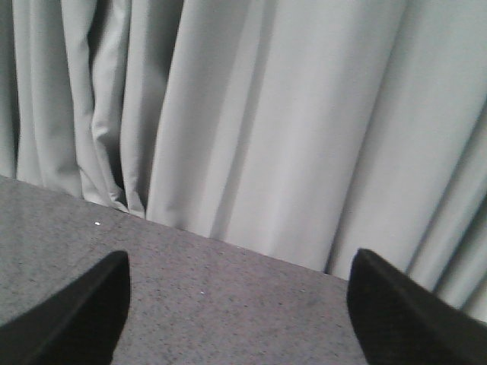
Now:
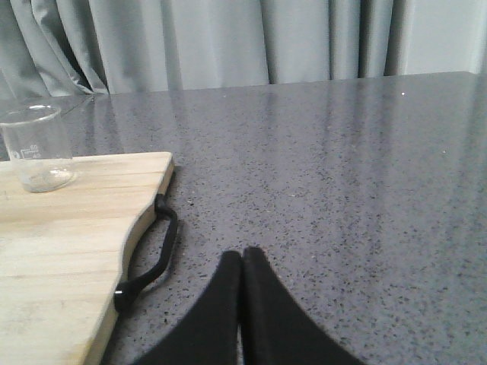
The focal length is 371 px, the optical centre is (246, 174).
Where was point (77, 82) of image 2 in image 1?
[115, 199]
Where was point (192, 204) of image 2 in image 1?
out of view
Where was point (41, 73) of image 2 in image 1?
[80, 172]
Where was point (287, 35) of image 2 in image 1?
[365, 232]
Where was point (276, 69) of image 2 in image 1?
[339, 258]
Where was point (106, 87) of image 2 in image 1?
[144, 211]
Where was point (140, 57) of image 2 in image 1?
[192, 193]
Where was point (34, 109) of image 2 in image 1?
out of view
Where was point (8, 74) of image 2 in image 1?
[44, 166]
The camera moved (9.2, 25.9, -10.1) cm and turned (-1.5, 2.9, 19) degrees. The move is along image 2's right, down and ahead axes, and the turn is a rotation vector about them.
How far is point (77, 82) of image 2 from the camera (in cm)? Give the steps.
Same point in image 1: (115, 199)
Lens distortion: small
Corrected for the turn = (115, 199) rotated by (1.5, -2.9, -19) degrees = (108, 235)
Parallax in y = 235 - 82 = 153 px
Pixels from centre = 235 - 174 = 61 px
Depth = (focal length × move down - pixels from centre × move ahead) / parallax = (371 × 25.9 - 61 × (-10.1)) / 153 = (9608.9 - (-616.1)) / 153 = 10225 / 153 = 66.8 cm
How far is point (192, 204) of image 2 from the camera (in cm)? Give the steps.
Same point in image 1: out of view, so can't triangulate
Estimated depth ≈ 31.3 cm
